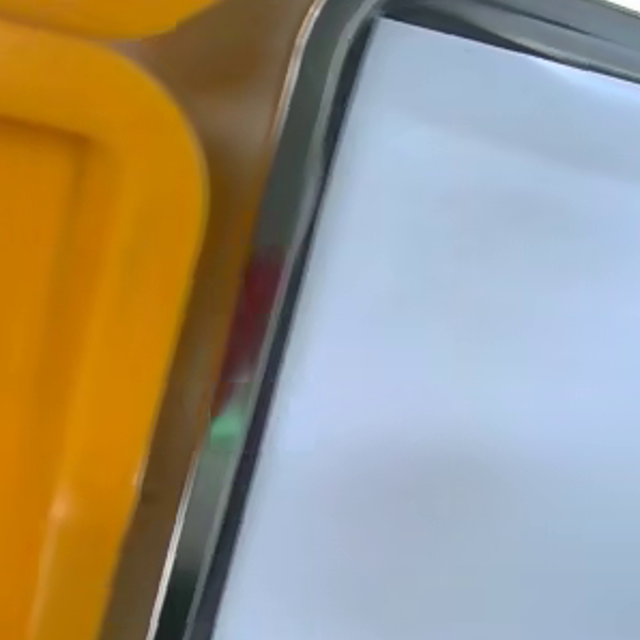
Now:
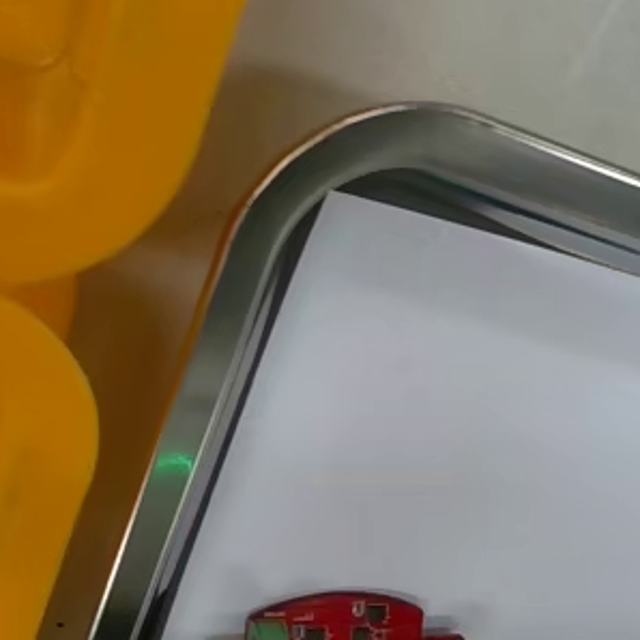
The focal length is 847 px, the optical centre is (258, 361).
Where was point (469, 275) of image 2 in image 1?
[506, 103]
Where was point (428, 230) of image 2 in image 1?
[465, 59]
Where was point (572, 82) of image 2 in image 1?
out of view
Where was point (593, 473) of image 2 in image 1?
[639, 302]
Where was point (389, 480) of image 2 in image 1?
[448, 319]
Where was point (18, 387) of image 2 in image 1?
[133, 144]
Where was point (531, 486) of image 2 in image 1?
[582, 319]
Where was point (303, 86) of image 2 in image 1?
out of view
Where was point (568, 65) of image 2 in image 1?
out of view
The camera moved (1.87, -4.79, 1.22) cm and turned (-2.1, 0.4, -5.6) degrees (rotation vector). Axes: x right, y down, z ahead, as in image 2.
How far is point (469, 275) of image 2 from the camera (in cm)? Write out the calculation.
Match in image 1: (506, 103)
Lens distortion: small
With the camera's turn undone = (506, 103) rotated by (2.1, -0.4, 5.6) degrees = (528, 95)
Shift in y = 95 - 275 = -180 px
Pixels from centre = 95 - 361 = -266 px
Depth = (focal length · move down - pixels from centre · move ahead) / shift = (847 · (-4.79) - (-266) · 1.22) / (-180) = (-4057.13 - (-324.52)) / (-180) = -3732.61 / (-180) = 20.7 cm
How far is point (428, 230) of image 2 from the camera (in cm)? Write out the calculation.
Match in image 1: (465, 59)
Lens distortion: small
With the camera's turn undone = (465, 59) rotated by (2.1, -0.4, 5.6) degrees = (492, 46)
Shift in y = 46 - 230 = -184 px
Pixels from centre = 46 - 361 = -315 px
Depth = (focal length · move down - pixels from centre · move ahead) / shift = (847 · (-4.79) - (-315) · 1.22) / (-184) = (-4057.13 - (-384.3)) / (-184) = -3672.83 / (-184) = 20.0 cm
